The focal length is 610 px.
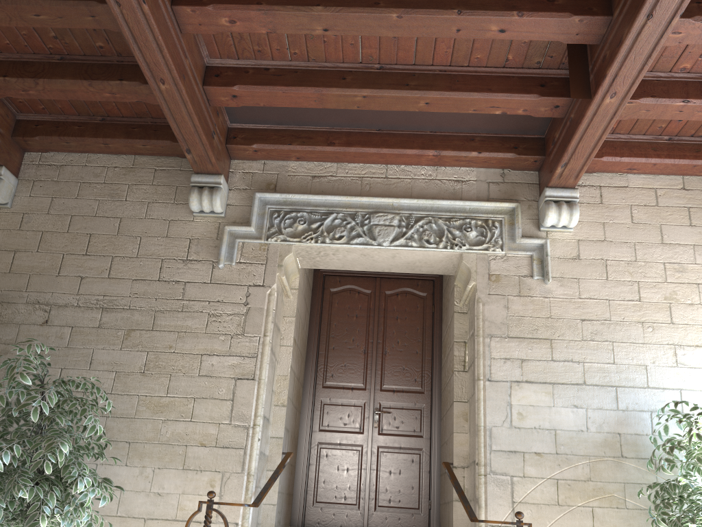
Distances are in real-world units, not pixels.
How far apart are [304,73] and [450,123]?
102cm

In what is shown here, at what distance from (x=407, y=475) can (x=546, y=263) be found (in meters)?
1.92

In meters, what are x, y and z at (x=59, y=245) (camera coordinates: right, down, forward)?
(-1.93, -0.31, 4.02)

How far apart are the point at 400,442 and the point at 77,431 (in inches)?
92.6

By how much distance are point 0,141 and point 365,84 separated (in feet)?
8.08

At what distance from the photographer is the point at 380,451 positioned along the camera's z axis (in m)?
4.65

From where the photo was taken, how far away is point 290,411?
164 inches

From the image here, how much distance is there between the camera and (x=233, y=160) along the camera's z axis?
4.20 m

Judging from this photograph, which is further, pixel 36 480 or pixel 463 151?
pixel 463 151

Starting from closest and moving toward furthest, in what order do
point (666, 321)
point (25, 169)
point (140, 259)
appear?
point (666, 321) < point (140, 259) < point (25, 169)

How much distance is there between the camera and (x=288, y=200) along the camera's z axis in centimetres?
406

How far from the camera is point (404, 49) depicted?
3.35 metres

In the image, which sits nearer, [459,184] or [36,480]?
[36,480]

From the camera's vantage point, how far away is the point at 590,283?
380 centimetres

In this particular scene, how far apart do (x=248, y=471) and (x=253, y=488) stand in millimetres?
100

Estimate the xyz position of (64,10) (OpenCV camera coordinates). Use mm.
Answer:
(-1419, -1389, 3003)

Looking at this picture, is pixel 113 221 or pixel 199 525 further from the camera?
pixel 113 221

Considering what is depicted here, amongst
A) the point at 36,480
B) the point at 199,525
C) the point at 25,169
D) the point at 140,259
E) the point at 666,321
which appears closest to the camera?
the point at 36,480

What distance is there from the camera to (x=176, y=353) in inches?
147

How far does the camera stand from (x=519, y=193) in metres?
4.04

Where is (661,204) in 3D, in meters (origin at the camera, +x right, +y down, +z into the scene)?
(2.03, -0.57, 3.97)

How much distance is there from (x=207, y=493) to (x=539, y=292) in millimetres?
2275

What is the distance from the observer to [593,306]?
3750 mm
